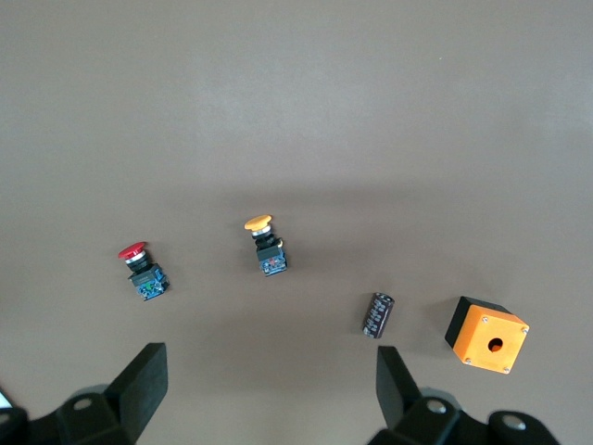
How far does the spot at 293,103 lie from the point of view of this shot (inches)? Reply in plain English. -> 18.9 inches from the camera.
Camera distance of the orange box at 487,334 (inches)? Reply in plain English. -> That's 19.3 inches.
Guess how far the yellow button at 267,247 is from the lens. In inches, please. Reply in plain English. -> It's roughly 19.7 inches from the lens.
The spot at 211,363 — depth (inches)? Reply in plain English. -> Its depth is about 22.2 inches.
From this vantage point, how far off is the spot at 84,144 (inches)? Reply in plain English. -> Somewhere near 19.2 inches.
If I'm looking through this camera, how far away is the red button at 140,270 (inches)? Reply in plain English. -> Looks like 19.9 inches.
